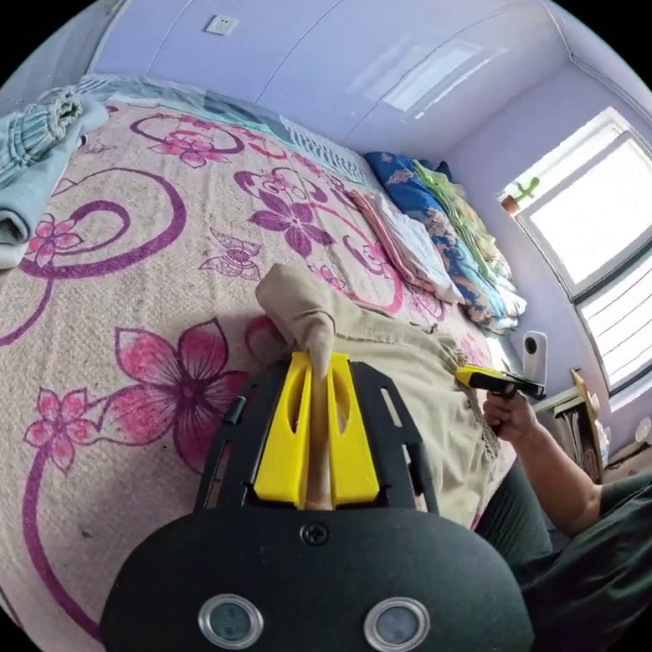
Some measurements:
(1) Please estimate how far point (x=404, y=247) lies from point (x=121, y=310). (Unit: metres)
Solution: About 0.711 metres apart.
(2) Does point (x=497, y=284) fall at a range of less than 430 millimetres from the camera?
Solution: No.
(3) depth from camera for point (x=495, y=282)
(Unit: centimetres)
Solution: Its depth is about 104.4 centimetres.
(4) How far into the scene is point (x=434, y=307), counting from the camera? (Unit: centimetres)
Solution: I'd estimate 71.6 centimetres.
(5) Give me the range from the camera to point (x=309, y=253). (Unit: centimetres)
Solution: Estimated at 42.3 centimetres.
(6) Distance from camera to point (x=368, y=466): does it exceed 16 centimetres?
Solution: No.
